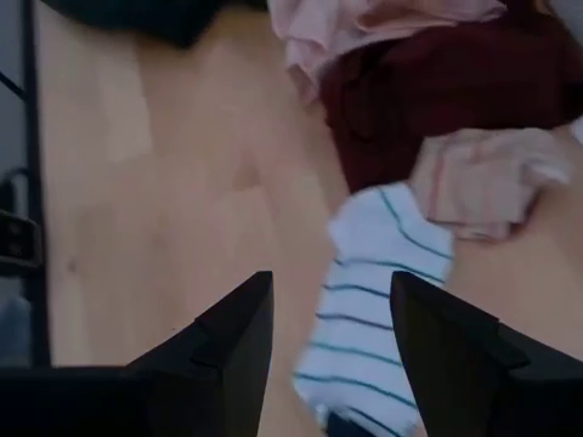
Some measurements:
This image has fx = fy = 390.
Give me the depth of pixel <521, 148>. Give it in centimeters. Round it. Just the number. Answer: 24
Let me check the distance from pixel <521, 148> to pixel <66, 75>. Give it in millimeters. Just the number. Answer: 437
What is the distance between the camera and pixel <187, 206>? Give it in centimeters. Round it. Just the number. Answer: 33
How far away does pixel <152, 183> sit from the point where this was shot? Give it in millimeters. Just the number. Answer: 344
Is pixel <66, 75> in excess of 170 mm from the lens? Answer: yes
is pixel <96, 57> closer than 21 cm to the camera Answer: no
